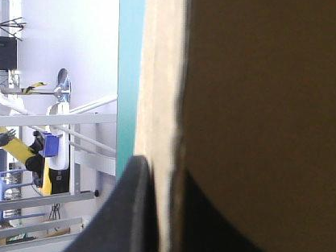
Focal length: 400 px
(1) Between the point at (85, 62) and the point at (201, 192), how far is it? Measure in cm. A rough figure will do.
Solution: 312 cm
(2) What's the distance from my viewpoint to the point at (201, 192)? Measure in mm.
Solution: 96 mm
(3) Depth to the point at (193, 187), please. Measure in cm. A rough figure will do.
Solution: 10 cm
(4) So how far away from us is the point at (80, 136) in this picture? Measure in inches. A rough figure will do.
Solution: 91 in
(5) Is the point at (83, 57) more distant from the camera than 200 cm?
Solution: Yes
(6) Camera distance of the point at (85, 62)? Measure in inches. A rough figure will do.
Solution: 122 in
